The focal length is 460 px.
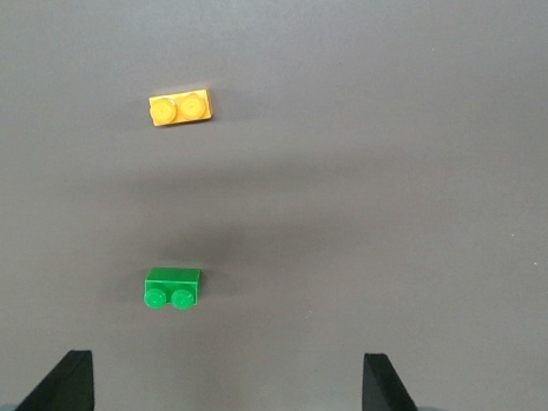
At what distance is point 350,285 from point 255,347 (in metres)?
0.15

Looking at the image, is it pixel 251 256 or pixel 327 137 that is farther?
pixel 251 256

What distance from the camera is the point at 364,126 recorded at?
0.54 m

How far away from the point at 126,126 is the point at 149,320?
0.829ft

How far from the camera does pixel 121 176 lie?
53.5 cm

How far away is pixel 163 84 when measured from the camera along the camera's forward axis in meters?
0.51

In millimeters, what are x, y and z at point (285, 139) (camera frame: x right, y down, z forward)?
(13, -78, 536)

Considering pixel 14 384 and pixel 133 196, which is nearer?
pixel 133 196

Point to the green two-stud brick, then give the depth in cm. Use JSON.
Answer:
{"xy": [173, 286], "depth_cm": 53.7}

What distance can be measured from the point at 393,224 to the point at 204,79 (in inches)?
11.37

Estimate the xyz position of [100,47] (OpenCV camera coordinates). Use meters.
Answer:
(-0.191, -0.174, 0.491)

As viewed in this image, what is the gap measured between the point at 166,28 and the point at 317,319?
404 millimetres

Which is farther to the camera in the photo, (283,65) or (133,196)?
(133,196)

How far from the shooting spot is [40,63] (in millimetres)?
491

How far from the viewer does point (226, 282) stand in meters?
0.58

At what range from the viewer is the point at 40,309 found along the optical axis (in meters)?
0.58

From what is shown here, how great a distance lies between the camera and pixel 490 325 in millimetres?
628

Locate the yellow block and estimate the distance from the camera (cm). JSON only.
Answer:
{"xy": [180, 108], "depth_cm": 47.8}

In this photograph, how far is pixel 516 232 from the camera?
0.59m
